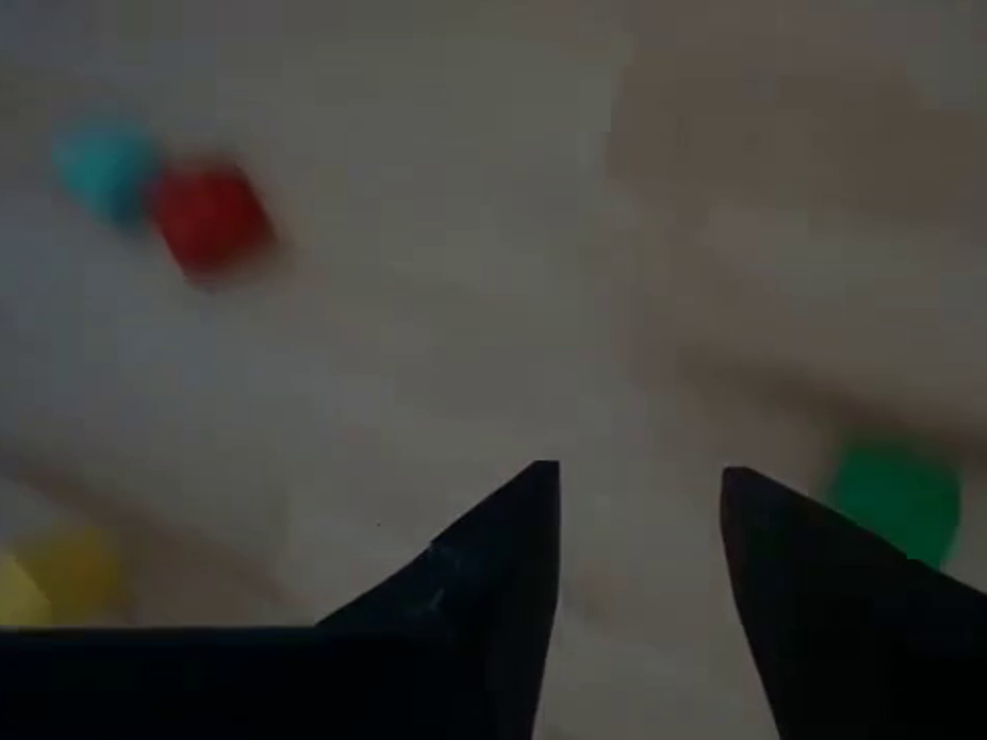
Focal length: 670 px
Q: Does the red block at (210,214) stretch wider than 7.1 centimeters? (yes/no)
A: no
Q: Estimate how far from the lens the light blue block at (105,155) is. [cm] No need to be exact.
A: 25
Q: What's the depth to the green block at (895,492) in cm? No need to be exact.
A: 18
Q: distance camera the red block at (210,214)
[cm] No need to be exact.
A: 23
